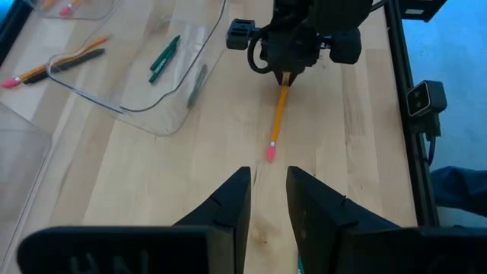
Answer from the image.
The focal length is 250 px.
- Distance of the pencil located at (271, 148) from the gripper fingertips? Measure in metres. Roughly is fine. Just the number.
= 0.28
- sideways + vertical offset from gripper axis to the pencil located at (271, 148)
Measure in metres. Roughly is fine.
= 0.03 right; 0.09 down
